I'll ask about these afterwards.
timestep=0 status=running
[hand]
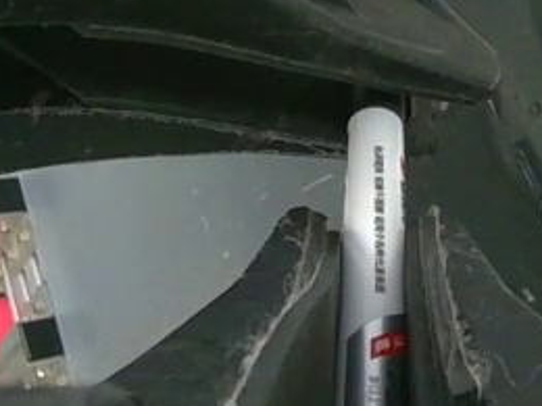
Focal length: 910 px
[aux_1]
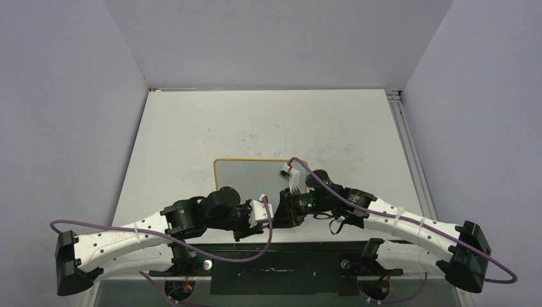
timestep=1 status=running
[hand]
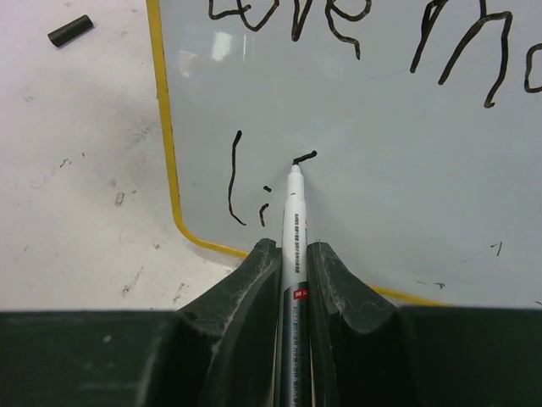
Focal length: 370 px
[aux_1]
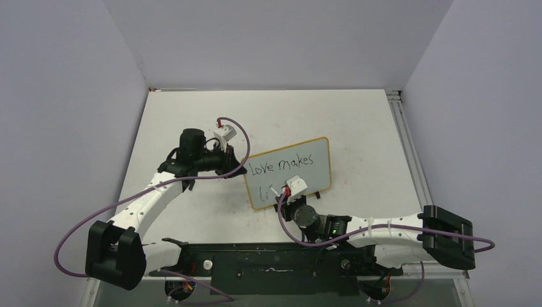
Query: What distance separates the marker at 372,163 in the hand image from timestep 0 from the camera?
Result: 147 millimetres
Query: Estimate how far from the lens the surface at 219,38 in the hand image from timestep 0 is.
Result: 137 millimetres
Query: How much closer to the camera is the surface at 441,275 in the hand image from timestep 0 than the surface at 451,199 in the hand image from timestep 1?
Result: 71 millimetres
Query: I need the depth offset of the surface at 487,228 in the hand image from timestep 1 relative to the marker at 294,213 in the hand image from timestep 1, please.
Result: 26 millimetres
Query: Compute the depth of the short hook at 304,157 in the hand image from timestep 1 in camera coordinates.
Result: 190 millimetres
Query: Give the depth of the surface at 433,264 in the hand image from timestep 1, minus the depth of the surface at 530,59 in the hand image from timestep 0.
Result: -127 millimetres
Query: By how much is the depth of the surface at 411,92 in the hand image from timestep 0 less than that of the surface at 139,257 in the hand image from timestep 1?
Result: 112 millimetres
